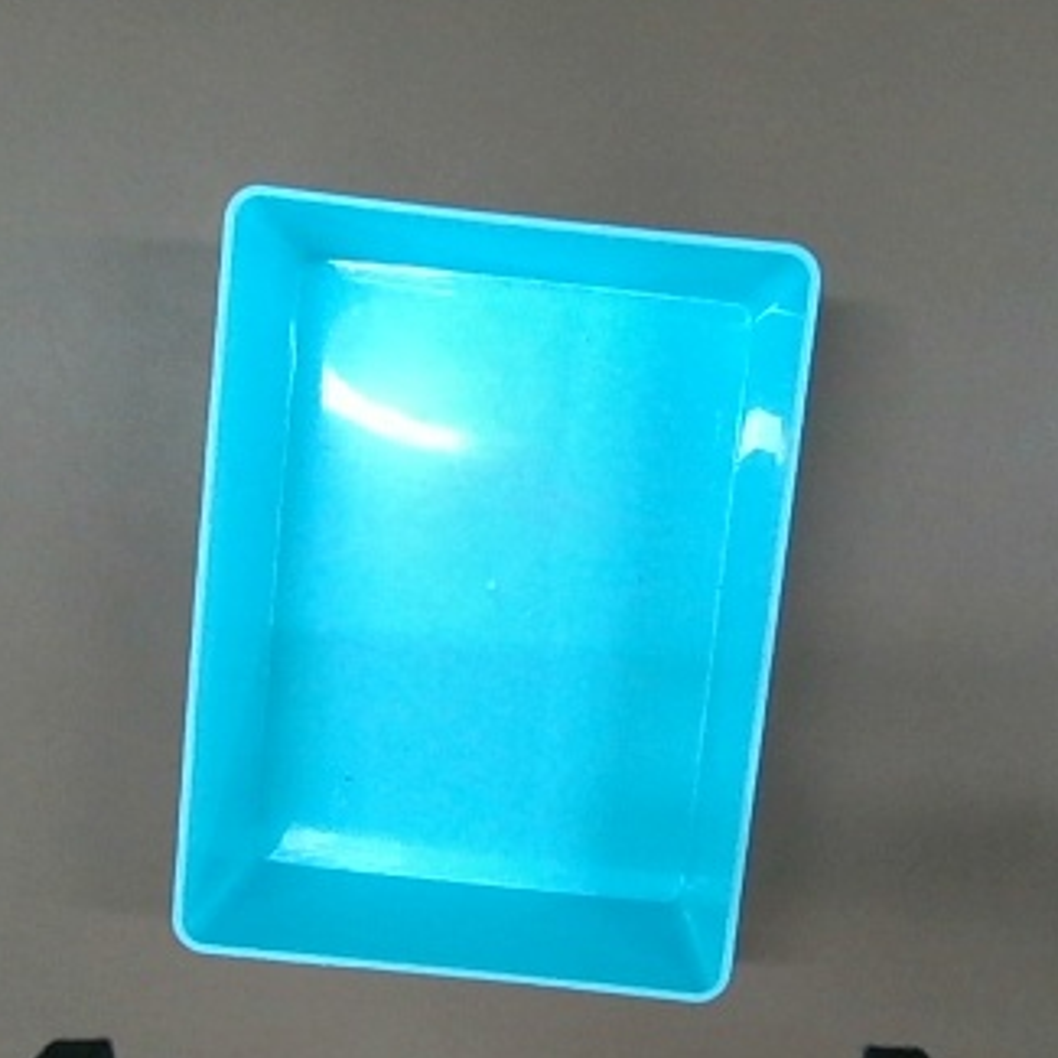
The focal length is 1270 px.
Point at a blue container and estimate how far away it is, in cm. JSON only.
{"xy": [502, 480], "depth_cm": 61.6}
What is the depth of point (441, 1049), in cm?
65.0
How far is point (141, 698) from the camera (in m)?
0.63
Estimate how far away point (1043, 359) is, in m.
0.61
